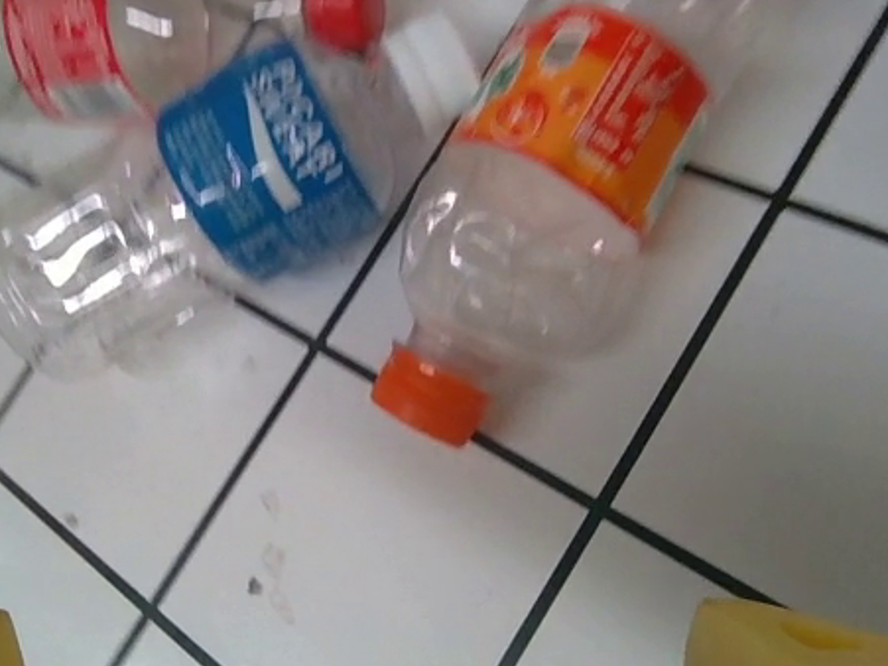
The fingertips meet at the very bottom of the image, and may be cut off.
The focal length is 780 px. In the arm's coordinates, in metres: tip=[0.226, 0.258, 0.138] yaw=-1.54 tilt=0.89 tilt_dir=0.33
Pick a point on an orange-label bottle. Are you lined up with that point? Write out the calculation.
Orange-label bottle: pixel (591, 95)
Where the gripper would land if it went straight down: (517, 651)
Gap right in the picture ≈ 0.039 m
Gap up in the picture ≈ 0.123 m
Picture right, in the arm's axes = (cos(yaw), sin(yaw)) = (cos(-1.54), sin(-1.54)) = (0.031, -1.000)
Picture up, in the arm's axes = (-sin(yaw), cos(yaw)) = (1.000, 0.031)
Move = gap right × picture right + gap up × picture up = 0.039 × (0.031, -1.000) + 0.123 × (1.000, 0.031) = (0.124, -0.035) m
Target = tip + move = (0.226, 0.258) + (0.124, -0.035) = (0.350, 0.223) m
Distance to move = √(0.124² + (-0.035)²) = 0.129 m
Lined up (within 0.02 m)? 0.129 ≥ 0.02, so no
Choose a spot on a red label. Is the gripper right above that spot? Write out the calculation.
Red label: pixel (56, 24)
Where the gripper would land if it went straight down: (517, 651)
Gap right in the picture ≈ -0.122 m
Gap up in the picture ≈ 0.198 m
Picture right, in the arm's axes = (cos(yaw), sin(yaw)) = (cos(-1.54), sin(-1.54)) = (0.031, -1.000)
Picture up, in the arm's axes = (-sin(yaw), cos(yaw)) = (1.000, 0.031)
Move = gap right × picture right + gap up × picture up = -0.122 × (0.031, -1.000) + 0.198 × (1.000, 0.031) = (0.194, 0.128) m
Target = tip + move = (0.226, 0.258) + (0.194, 0.128) = (0.420, 0.386) m
Distance to move = √(0.194² + 0.128²) = 0.232 m
Lined up (within 0.02 m)? 0.232 ≥ 0.02, so no
